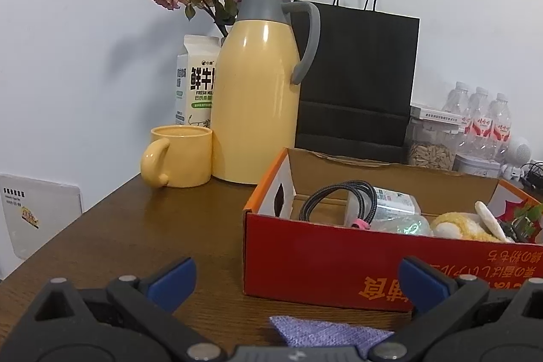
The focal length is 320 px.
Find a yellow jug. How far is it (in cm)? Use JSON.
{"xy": [261, 70], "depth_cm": 43.6}
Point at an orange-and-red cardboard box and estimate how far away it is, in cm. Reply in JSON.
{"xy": [322, 262], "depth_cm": 21.5}
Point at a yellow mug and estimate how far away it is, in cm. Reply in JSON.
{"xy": [178, 156], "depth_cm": 42.4}
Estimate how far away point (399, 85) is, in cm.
58.0
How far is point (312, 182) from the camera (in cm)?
43.4
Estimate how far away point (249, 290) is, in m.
0.231
